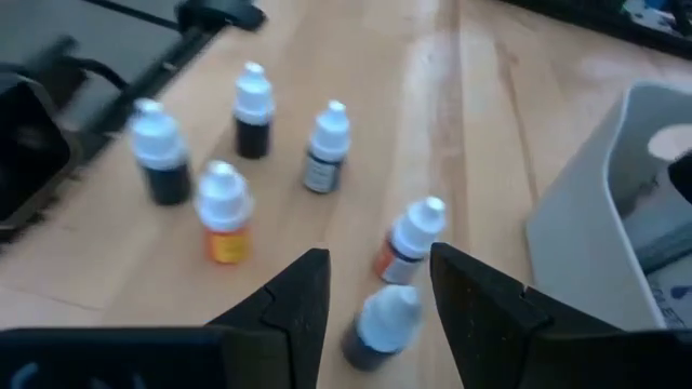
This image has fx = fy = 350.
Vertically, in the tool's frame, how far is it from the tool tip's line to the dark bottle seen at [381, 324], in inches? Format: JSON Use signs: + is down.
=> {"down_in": 0.7}
